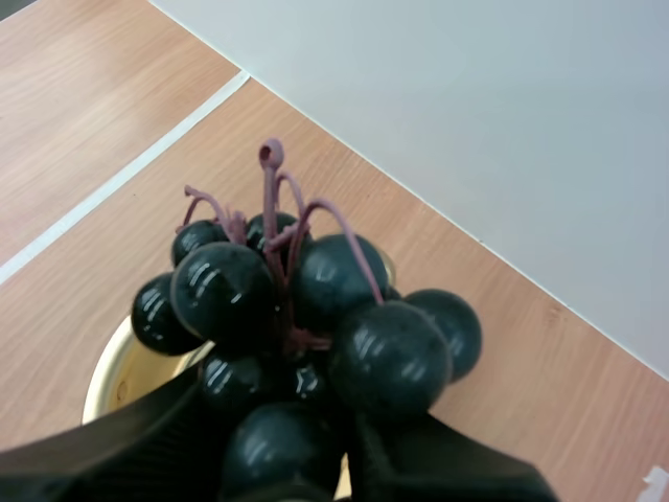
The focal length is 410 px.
the grapes located at x=315, y=315 camera depth:
9cm.
Euclidean distance the grapes located at x=315, y=315 to the pot located at x=120, y=366:
17cm.
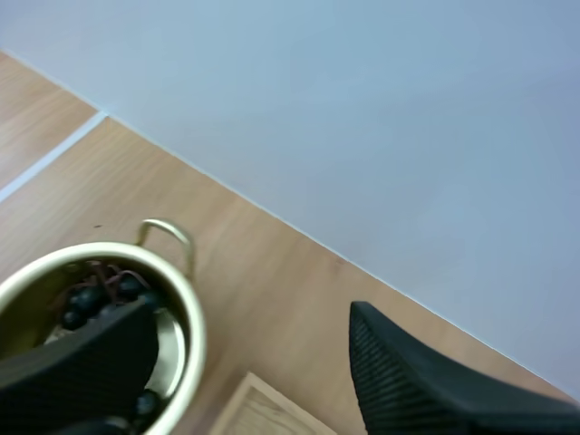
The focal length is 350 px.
the tray located at x=264, y=409 camera depth:
30cm.
Euclidean distance the tray located at x=264, y=409 to the pot located at x=192, y=313:
11cm.
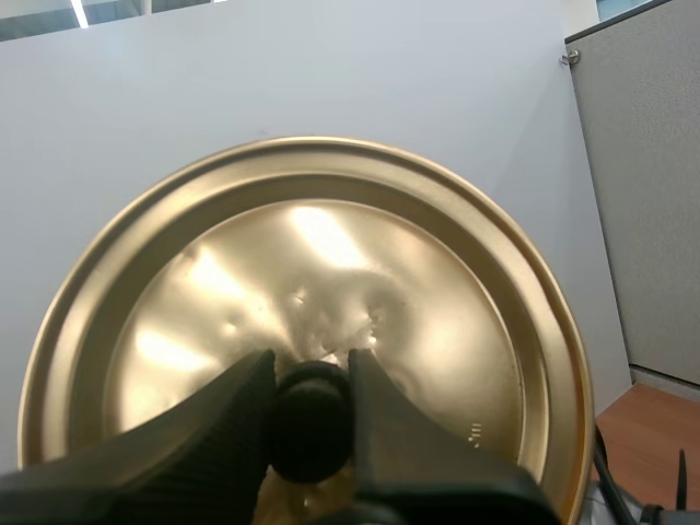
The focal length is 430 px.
the spot at x=568, y=210 camera depth:
69cm.
Euclidean distance the lid located at x=438, y=329 to the spot at x=67, y=197:
40cm.
